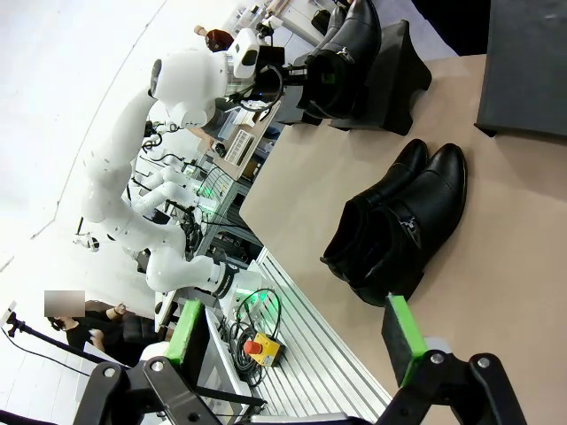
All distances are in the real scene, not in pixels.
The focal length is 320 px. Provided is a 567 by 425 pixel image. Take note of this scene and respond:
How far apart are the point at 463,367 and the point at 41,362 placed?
2.864 m

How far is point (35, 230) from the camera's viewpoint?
295.5 centimetres

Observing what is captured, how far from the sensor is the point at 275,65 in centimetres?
54.2

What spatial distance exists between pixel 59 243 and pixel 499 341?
13.134ft

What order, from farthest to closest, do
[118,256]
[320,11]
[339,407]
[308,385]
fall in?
[118,256]
[320,11]
[308,385]
[339,407]

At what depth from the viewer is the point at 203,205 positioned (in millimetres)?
1908

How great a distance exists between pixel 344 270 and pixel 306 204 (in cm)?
40.1

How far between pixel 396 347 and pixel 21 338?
2913 millimetres

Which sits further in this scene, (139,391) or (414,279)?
(414,279)

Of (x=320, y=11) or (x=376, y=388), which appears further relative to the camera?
(x=320, y=11)

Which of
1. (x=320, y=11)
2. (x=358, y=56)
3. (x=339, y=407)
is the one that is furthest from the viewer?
(x=320, y=11)

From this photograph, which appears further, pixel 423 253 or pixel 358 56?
pixel 358 56

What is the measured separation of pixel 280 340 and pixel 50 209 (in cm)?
350.2

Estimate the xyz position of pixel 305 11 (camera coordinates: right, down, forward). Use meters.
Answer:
(0.236, -2.331, 3.072)

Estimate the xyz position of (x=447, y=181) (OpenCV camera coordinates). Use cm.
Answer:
(23.6, -5.3, 42.0)

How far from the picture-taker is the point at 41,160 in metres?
2.838

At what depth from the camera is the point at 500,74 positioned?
342 millimetres

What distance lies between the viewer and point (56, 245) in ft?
9.892

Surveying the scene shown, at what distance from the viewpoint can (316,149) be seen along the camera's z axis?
2.976ft

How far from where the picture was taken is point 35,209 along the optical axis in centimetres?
296.1

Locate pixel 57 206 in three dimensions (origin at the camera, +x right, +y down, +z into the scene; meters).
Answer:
(-2.646, -0.140, 3.085)

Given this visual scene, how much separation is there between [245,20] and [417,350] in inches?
142.70

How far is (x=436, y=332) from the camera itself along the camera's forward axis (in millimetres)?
379
